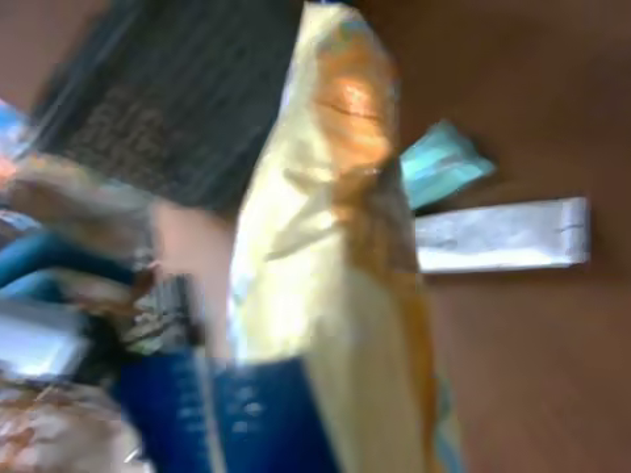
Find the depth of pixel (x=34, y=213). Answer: about 222.6 centimeters
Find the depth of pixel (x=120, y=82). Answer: about 54.7 centimeters
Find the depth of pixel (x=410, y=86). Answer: about 55.5 centimeters
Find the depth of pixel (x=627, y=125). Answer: about 35.0 centimeters
